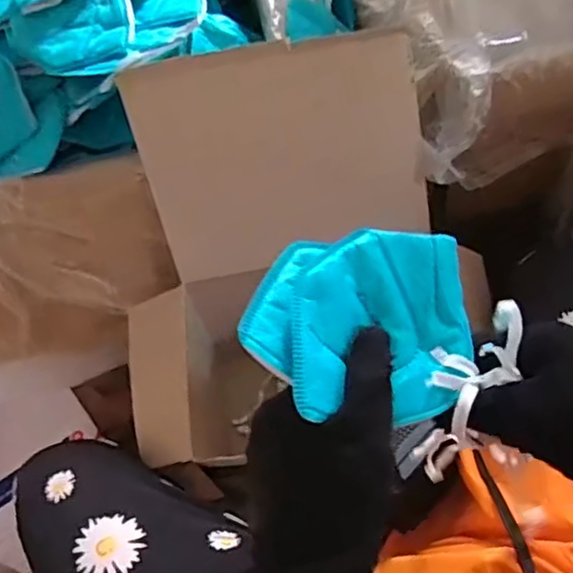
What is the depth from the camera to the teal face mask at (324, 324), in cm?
33.1
